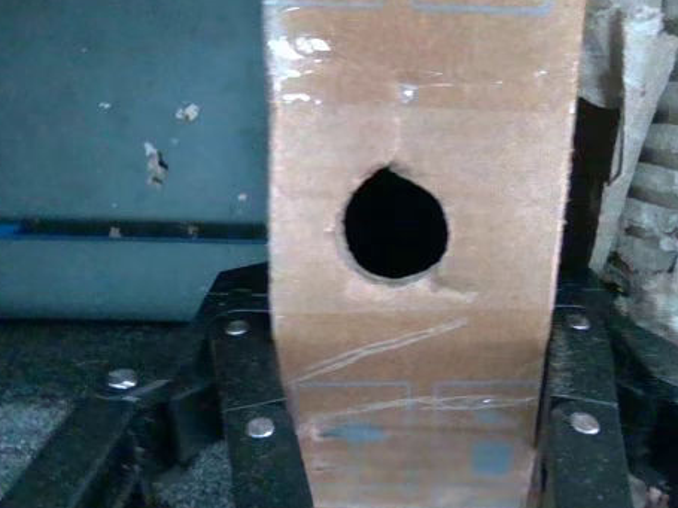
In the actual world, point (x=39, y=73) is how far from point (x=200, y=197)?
It's about 6.9 cm.
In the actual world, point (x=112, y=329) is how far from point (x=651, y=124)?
It's about 18.6 cm.
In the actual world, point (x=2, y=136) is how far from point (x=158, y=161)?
It's about 5.5 cm.
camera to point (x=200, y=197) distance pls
The depth is 23.2 cm.
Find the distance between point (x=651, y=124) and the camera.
It's roughly 10.1 cm from the lens.
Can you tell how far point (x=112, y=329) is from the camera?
Somewhere near 22.8 cm.
